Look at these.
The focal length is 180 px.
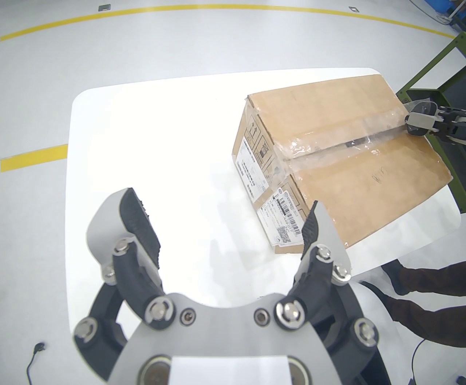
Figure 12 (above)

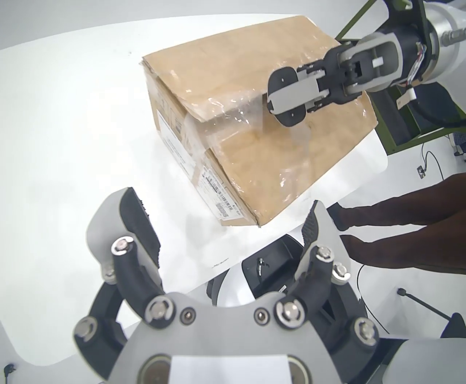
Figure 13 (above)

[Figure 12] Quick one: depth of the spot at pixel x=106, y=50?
1315 mm
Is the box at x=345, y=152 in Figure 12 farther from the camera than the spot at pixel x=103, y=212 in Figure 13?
yes
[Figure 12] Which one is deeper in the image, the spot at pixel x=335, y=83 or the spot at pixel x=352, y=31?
the spot at pixel x=352, y=31
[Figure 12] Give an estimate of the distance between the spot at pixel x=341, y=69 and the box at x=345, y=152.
521 mm
